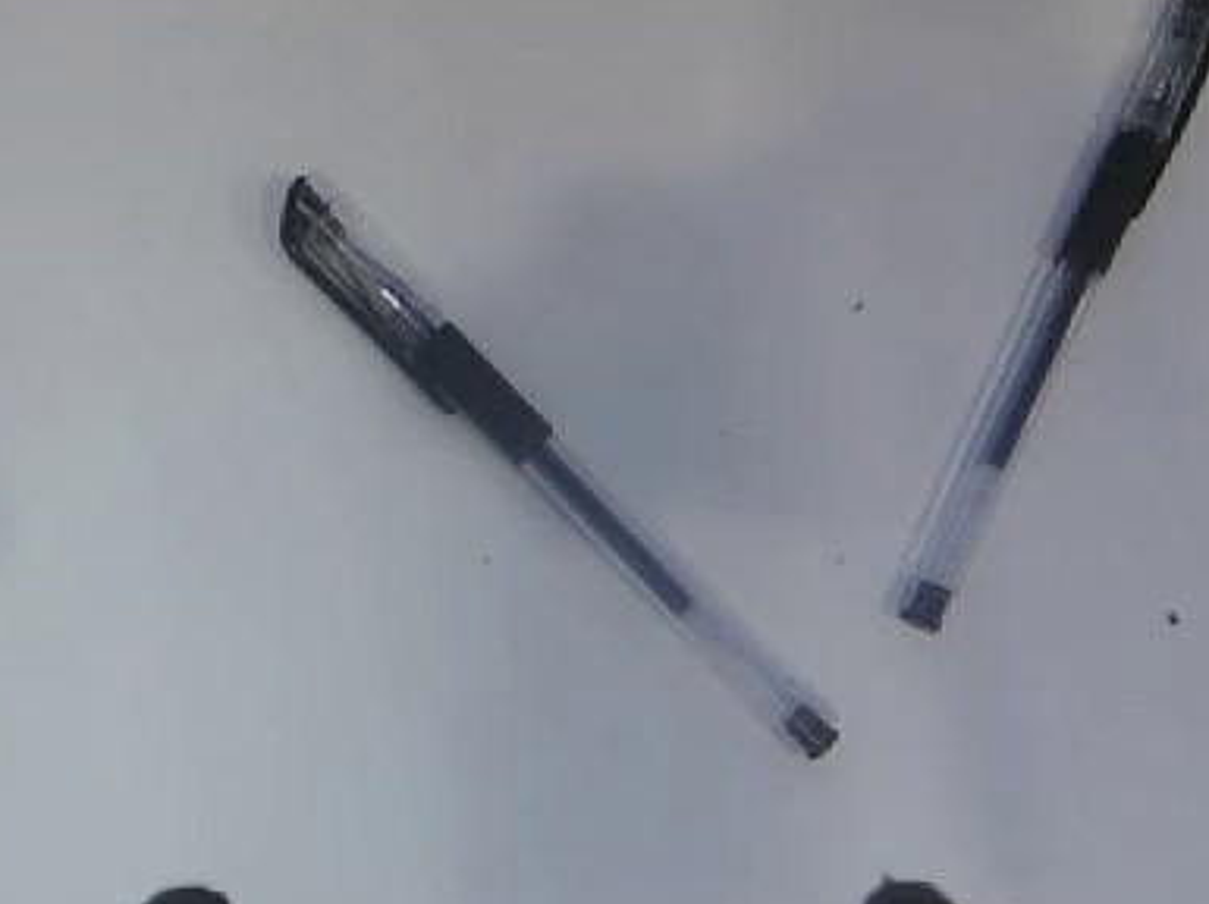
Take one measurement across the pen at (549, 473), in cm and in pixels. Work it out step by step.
Physical size ~ 15.1 cm
Opposite edges: (287, 202), (822, 755)
Apparent size = sqrt((822 - 287)**2 + (755 - 202)**2) = 769 px
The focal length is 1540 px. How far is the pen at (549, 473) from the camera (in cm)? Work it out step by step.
Distance from the camera = focal length * physical size / apparent size = 1540 * 15.1 / 769 = 30.2 cm
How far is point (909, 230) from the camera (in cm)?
32.0
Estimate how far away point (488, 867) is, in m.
0.302
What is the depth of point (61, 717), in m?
0.291
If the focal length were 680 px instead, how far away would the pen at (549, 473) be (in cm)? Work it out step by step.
Distance from the camera = focal length * physical size / apparent size = 680 * 15.1 / 769 = 13.4 cm
